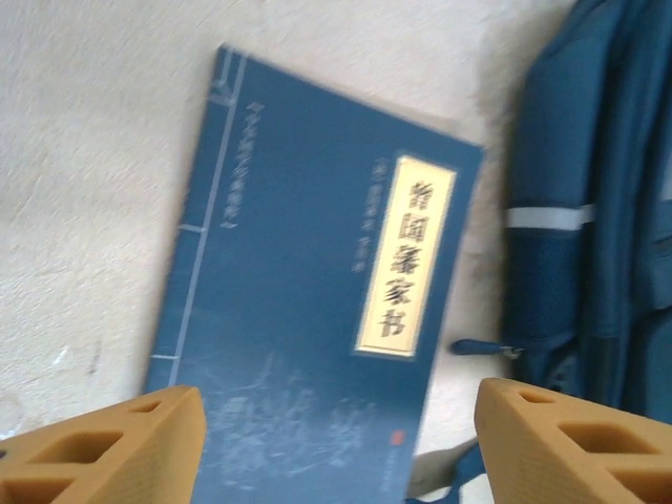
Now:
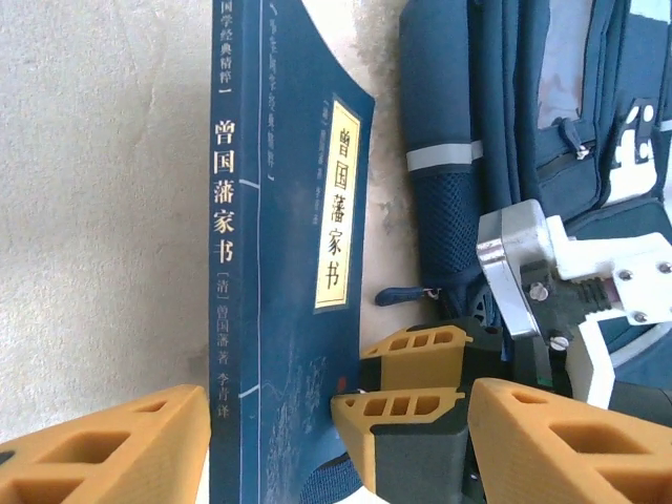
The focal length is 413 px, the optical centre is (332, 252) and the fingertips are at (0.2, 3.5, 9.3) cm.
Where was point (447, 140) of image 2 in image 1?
[551, 203]
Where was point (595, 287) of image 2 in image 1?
out of view
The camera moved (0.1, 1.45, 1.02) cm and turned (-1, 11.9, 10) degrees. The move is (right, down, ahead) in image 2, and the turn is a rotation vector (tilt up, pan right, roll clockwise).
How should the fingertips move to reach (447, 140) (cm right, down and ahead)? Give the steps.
Match in image 1: (551, 203)
Lens distortion: small
With the camera's turn undone = (551, 203) rotated by (1, -11.9, -10) degrees = (440, 172)
Disparity in y = 172 - 140 = 32 px
Pixels from centre = 172 - 252 = -80 px
Depth = (focal length × move down - pixels from centre × move ahead) / disparity = (413 × 1.45 - (-80) × 1.02) / 32 = (598.85 - (-81.6)) / 32 = 680.45 / 32 = 21.3 cm
Right of the camera = (x - centre x) × depth / focal length = (447 - 332) × 21.3 / 413 = 5.9 cm
Down from the camera = (y - centre y) × depth / focal length = (140 - 252) × 21.3 / 413 = -5.8 cm
Offset = (right, down, depth) - fingertips = (5.9, -5.8, 21.3) - (0.2, 3.5, 9.3) = (5.7, -9.3, 12.0) cm
Between the fingers? no
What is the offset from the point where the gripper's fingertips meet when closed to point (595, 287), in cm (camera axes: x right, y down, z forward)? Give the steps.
Match in image 1: out of view, so can't triangulate
Estimated depth ≈ 12.9 cm
Right of the camera = (x - centre x) × depth / focal length = (595 - 332) × 12.9 / 413 = 8.2 cm
Down from the camera = (y - centre y) × depth / focal length = (287 - 252) × 12.9 / 413 = 1.1 cm
Offset = (right, down, depth) - fingertips = (8.2, 1.1, 12.9) - (0.2, 3.5, 9.3) = (8.0, -2.4, 3.6) cm
Between the fingers? no
